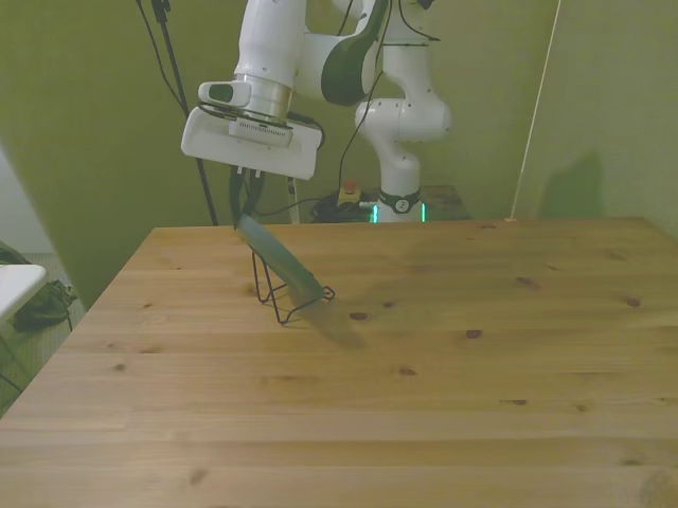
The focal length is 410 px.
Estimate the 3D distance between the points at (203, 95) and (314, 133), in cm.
16.5
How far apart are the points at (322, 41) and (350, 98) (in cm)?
9.0
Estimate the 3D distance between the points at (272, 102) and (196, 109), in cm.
10.3
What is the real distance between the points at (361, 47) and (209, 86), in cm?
22.5
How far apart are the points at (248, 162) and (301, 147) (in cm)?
8.4
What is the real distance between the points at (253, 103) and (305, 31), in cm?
16.6
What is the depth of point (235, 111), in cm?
57.4
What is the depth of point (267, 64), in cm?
55.7
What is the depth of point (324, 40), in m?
0.607
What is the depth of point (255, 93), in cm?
56.2
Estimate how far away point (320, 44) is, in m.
0.606
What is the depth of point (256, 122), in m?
0.583
